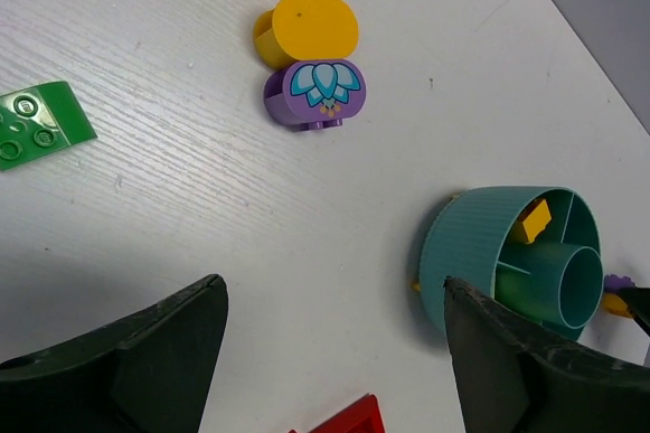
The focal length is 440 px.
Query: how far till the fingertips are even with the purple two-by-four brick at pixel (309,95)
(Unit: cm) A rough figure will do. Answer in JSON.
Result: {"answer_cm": 17}
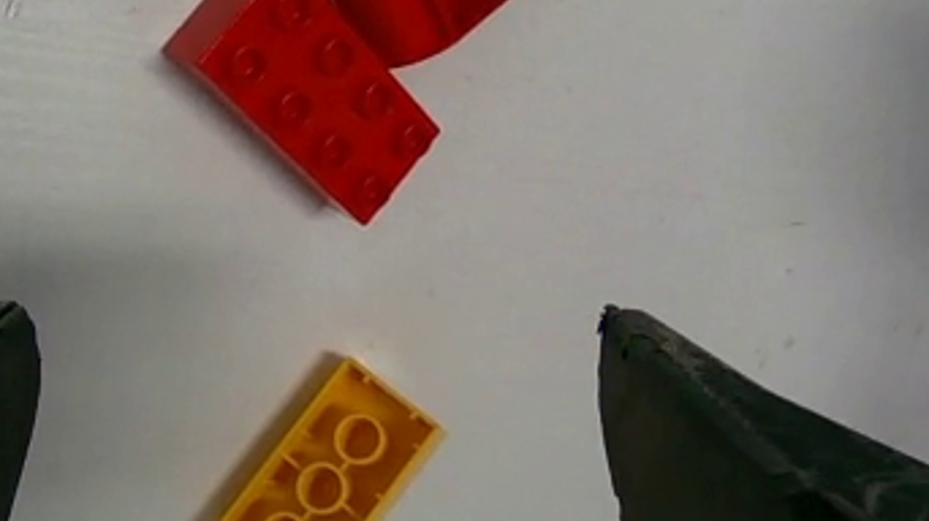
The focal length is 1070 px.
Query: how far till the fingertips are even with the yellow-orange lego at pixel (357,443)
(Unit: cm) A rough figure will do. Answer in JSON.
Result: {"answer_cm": 5}
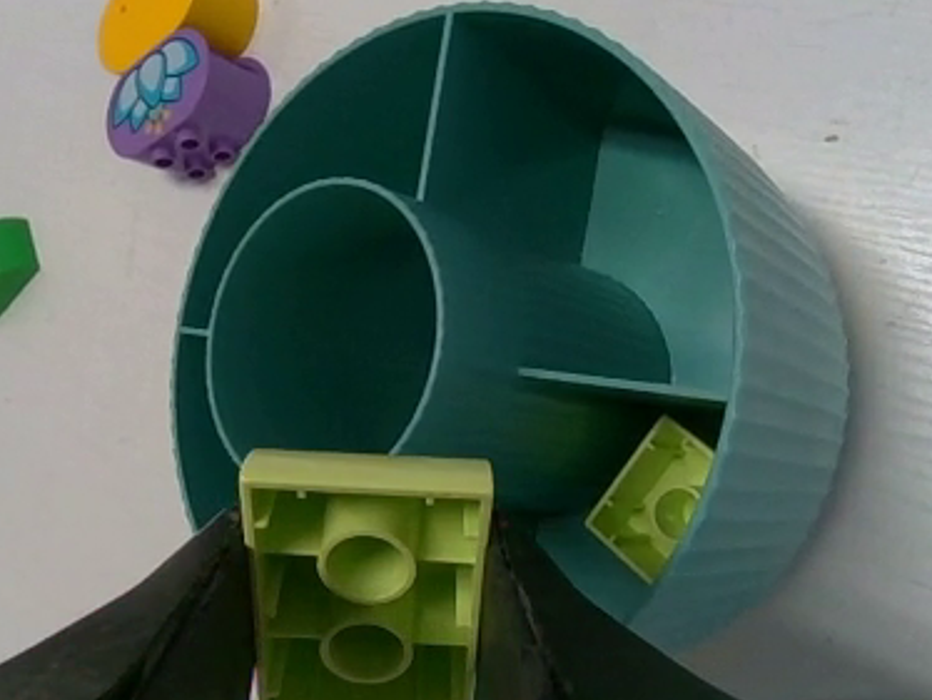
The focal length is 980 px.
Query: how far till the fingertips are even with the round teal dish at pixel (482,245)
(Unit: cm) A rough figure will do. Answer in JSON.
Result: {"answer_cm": 6}
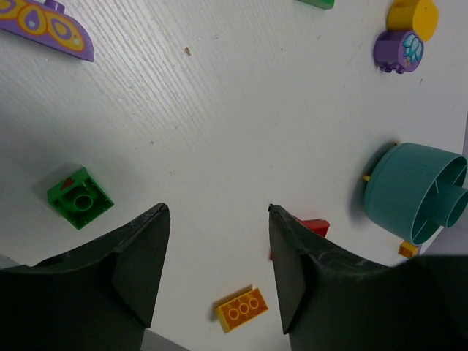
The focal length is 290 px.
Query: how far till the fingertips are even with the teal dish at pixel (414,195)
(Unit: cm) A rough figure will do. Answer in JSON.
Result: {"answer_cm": 15}
